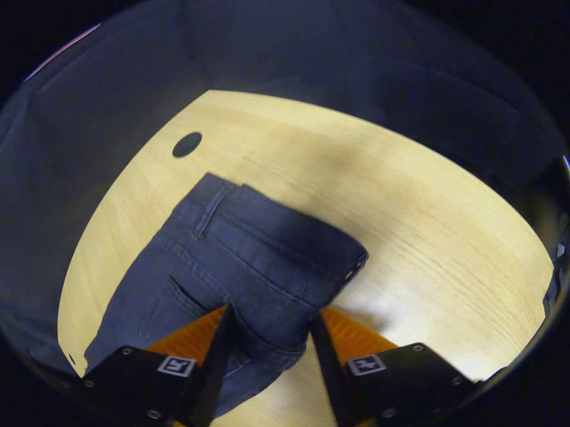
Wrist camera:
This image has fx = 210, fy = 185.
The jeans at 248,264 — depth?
That's 6.0 in.
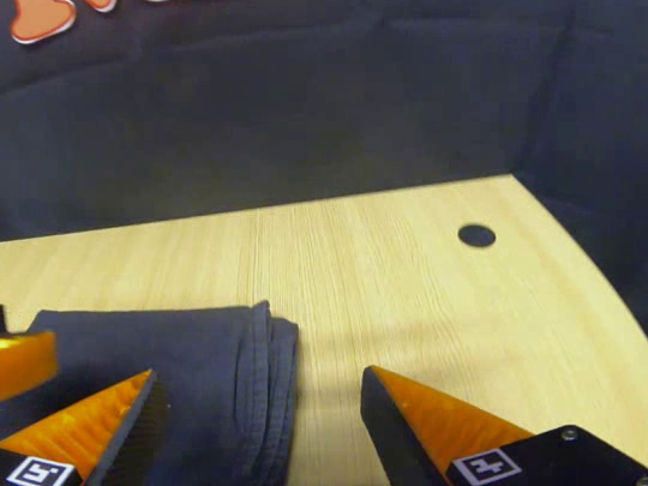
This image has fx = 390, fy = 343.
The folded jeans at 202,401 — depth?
That's 12.1 in.
